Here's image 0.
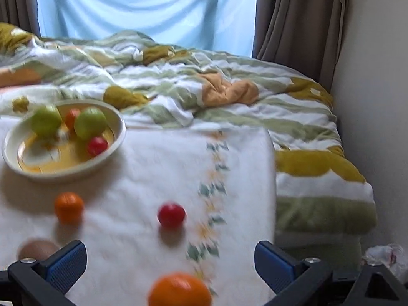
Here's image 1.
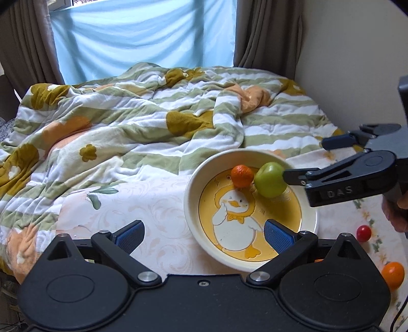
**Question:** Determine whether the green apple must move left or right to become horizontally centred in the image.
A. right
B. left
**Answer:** B

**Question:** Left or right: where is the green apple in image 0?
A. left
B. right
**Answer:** A

